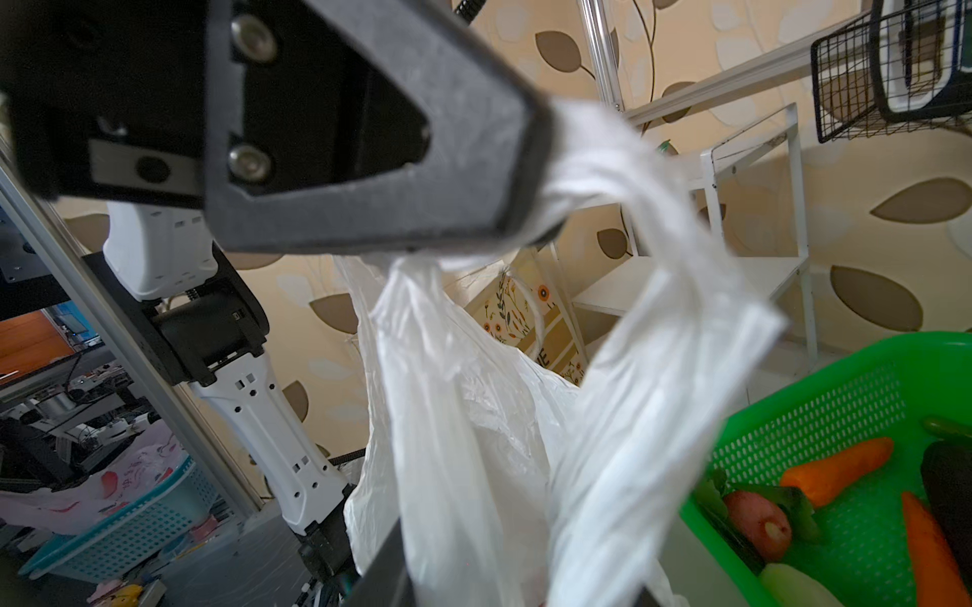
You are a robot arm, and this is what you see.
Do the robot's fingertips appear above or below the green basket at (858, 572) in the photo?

Above.

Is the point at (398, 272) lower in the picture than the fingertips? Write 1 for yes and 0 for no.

0.

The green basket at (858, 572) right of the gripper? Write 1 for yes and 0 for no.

1

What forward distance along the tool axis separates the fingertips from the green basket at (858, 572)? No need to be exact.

Around 10 centimetres.

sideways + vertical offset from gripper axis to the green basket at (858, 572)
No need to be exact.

Right: 32 centimetres, down: 26 centimetres.

